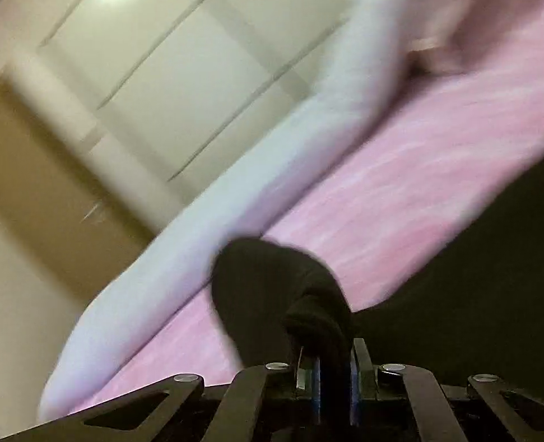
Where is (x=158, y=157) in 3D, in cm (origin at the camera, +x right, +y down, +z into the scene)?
(-65.5, -36.4, 232.6)

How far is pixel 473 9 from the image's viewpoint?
26.32 inches

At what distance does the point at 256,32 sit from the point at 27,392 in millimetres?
2305

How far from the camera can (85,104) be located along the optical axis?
2.285 meters

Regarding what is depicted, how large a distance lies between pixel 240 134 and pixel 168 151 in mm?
426

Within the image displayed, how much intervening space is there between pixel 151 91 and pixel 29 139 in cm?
80.6

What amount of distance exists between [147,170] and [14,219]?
996mm

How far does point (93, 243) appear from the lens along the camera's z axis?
7.762 feet

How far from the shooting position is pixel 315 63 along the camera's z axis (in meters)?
2.081

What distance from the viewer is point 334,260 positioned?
528 mm

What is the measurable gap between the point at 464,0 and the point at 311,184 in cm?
48.7

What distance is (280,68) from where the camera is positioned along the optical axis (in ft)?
6.908

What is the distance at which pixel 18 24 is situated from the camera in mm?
2164

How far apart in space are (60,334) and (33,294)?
1.049 feet

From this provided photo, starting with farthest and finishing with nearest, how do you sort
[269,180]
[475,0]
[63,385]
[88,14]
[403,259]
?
[88,14], [63,385], [269,180], [475,0], [403,259]

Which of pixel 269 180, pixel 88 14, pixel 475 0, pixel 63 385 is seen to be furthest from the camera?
pixel 88 14

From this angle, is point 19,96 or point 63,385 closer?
point 63,385

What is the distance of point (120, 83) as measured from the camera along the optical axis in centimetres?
222.5

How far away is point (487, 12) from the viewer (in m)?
0.661

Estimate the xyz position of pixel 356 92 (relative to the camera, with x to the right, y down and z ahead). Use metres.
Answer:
(0.165, -0.265, 0.814)

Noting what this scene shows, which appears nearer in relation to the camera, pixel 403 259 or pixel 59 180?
pixel 403 259

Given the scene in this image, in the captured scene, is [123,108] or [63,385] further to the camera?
[123,108]

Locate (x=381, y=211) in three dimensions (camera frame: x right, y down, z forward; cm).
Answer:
(14.1, -1.3, 53.0)
